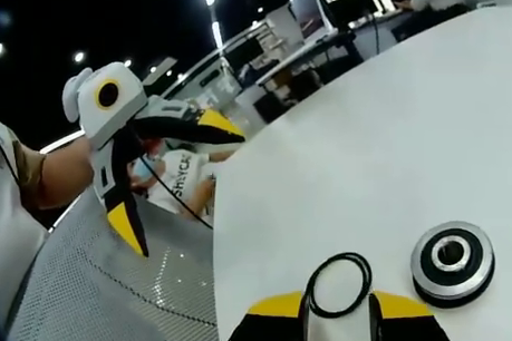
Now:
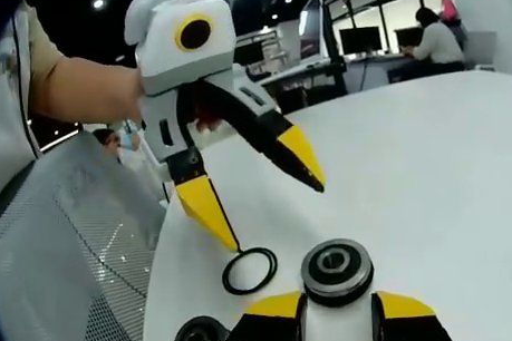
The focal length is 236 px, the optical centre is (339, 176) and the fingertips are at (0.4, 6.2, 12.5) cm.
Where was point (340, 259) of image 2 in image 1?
[459, 249]
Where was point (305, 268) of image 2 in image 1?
[416, 266]
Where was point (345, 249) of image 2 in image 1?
[459, 235]
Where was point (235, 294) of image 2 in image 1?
[331, 318]
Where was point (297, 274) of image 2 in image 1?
[400, 276]
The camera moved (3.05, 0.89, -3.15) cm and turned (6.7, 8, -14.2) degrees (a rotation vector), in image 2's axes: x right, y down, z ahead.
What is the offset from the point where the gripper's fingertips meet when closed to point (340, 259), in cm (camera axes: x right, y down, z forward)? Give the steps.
Same point in image 1: (459, 249)
Lens distortion: too large to triangulate
Depth ≈ 13.5 cm
Right of the camera ≈ 0.1 cm
Down from the camera ≈ 4.9 cm
From the fingertips = (right, down, depth) - fingertips = (0.1, 4.9, 13.5) - (0.4, 6.2, 12.5) = (-0.3, -1.3, 1.0) cm
Would closing now pinch that exact spot? maybe
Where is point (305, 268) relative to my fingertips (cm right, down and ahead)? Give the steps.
Same point in image 1: (416, 266)
Lens distortion: too large to triangulate
Depth ≈ 13.4 cm
Right of the camera ≈ -2.1 cm
Down from the camera ≈ 5.5 cm
From the fingertips = (right, down, depth) - fingertips = (-2.1, 5.5, 13.4) - (0.4, 6.2, 12.5) = (-2.5, -0.7, 0.9) cm
Would closing now pinch that exact spot? maybe
